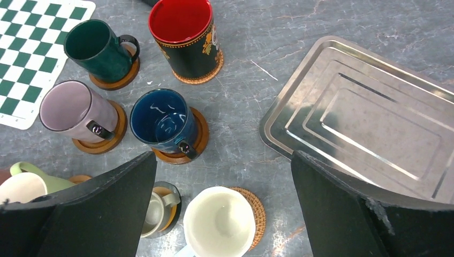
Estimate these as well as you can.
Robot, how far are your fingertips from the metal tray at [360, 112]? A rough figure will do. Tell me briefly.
About 348 mm.
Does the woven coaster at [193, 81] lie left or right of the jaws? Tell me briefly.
Left!
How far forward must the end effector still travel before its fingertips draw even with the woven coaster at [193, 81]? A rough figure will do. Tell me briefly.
277 mm from the fingertips.
